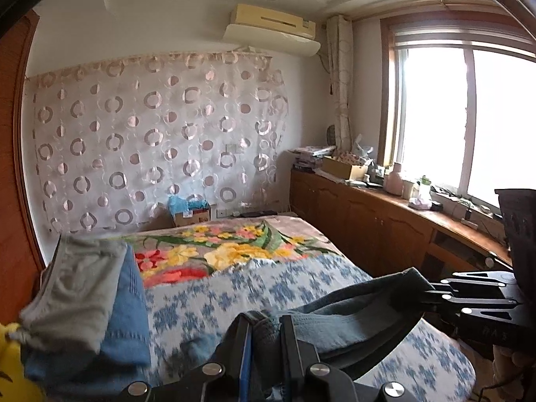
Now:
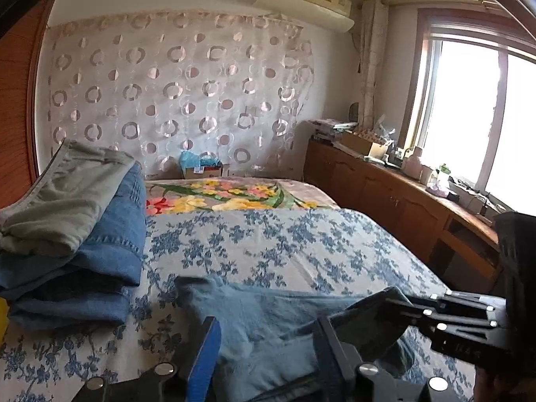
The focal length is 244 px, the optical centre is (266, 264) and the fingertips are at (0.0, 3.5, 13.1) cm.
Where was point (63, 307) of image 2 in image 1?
[93, 388]
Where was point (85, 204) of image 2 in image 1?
[96, 309]
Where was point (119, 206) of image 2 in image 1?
[123, 301]
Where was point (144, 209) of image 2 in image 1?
[143, 295]
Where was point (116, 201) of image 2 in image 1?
[119, 296]
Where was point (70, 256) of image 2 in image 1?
[94, 355]
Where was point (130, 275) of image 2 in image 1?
[142, 361]
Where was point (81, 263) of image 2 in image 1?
[103, 358]
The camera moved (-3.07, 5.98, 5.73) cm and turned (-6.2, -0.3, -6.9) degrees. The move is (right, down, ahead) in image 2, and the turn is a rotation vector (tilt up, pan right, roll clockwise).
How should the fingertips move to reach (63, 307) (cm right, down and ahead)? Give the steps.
In image 1: (93, 388)
Lens distortion: too large to triangulate
Depth by eye ~ 16.2 cm
Right of the camera ~ -18.5 cm
Down from the camera ~ 4.0 cm
From the fingertips = (right, down, depth) - fingertips = (-18.5, 4.0, 16.2) - (0.0, 3.5, 13.1) = (-18.5, 0.5, 3.1) cm
Between the fingers? no
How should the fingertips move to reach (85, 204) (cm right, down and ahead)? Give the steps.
In image 1: (96, 309)
Lens distortion: too large to triangulate
Depth by eye ~ 17.6 cm
Right of the camera ~ -16.8 cm
Down from the camera ~ -5.5 cm
From the fingertips = (right, down, depth) - fingertips = (-16.8, -5.5, 17.6) - (0.0, 3.5, 13.1) = (-16.8, -9.0, 4.5) cm
Between the fingers? no
